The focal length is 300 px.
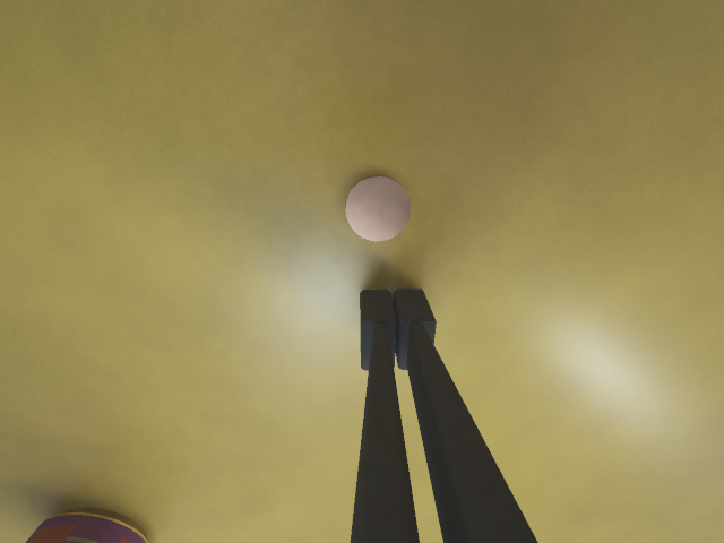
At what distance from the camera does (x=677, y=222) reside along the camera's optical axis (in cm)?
8.8

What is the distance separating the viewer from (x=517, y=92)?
0.074 m

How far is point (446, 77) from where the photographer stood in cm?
7.2

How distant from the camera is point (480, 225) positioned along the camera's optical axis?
0.288 feet

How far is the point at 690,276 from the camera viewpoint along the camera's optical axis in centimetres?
9.6

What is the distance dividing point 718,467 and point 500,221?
172mm

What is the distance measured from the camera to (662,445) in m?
0.131

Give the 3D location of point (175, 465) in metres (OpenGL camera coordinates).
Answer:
(-0.084, -0.087, -0.133)

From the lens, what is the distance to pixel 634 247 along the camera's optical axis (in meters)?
0.091

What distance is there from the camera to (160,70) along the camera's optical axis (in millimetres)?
71

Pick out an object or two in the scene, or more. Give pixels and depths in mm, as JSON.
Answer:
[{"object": "coin", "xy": [378, 208], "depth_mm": 83}]

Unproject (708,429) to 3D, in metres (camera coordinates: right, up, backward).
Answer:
(0.148, -0.067, -0.127)

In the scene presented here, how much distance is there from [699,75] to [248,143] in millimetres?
114

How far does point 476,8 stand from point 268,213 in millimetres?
70
